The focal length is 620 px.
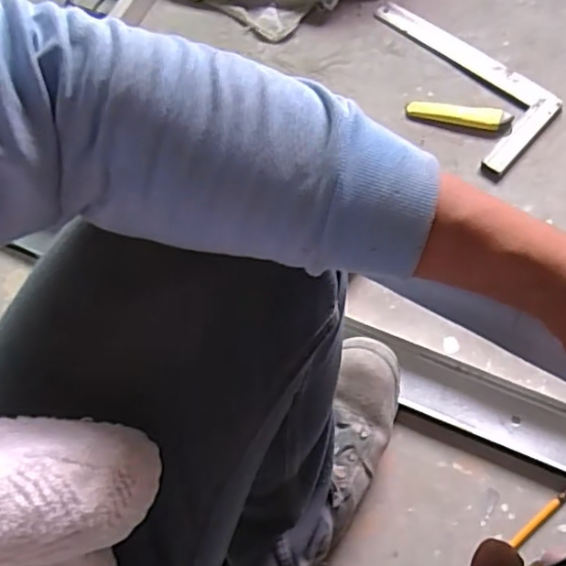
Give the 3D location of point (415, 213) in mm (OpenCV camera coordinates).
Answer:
(60, -31, 266)

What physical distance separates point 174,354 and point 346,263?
0.404 feet

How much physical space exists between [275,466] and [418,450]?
0.287 metres

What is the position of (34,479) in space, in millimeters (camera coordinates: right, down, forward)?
(-90, 74, 256)

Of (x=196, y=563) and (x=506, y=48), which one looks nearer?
(x=196, y=563)

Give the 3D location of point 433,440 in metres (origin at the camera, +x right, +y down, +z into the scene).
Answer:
(0.184, 0.189, 0.719)

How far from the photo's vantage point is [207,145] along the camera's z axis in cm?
26.8

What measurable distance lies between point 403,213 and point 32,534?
19.2 centimetres

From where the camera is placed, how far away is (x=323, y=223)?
27.3 cm

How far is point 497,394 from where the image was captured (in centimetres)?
73.2

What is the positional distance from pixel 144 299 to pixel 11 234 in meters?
0.081

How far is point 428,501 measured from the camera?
2.277ft

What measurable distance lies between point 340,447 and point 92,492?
1.364ft

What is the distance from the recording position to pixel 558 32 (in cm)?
92.1

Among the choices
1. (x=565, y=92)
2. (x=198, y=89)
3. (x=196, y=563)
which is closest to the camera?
(x=198, y=89)

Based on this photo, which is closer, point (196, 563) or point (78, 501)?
point (78, 501)

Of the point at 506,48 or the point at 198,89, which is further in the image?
the point at 506,48

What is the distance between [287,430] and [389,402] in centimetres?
26.3

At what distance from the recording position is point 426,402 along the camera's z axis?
29.24 inches

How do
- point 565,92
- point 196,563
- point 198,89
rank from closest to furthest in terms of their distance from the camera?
1. point 198,89
2. point 196,563
3. point 565,92

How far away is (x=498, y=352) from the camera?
74.8cm

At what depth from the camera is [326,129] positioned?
27.2 centimetres

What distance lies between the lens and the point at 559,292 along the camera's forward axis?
0.257 meters
